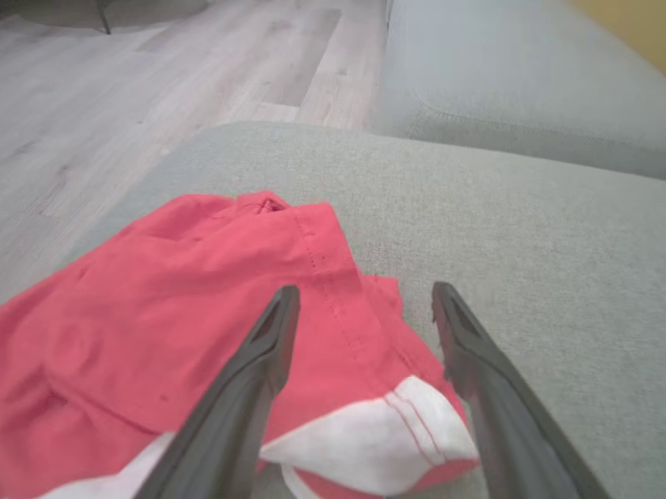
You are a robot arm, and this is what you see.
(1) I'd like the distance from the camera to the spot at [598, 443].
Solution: 14.1 cm
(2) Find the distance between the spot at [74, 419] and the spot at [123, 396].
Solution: 2.3 cm
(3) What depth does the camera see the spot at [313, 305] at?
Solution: 15.0 cm
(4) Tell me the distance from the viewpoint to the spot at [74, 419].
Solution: 13.8 cm
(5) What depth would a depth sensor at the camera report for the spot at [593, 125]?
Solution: 44.5 cm
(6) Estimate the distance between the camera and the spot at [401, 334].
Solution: 15.3 cm
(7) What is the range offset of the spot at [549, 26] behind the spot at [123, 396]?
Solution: 53.4 cm
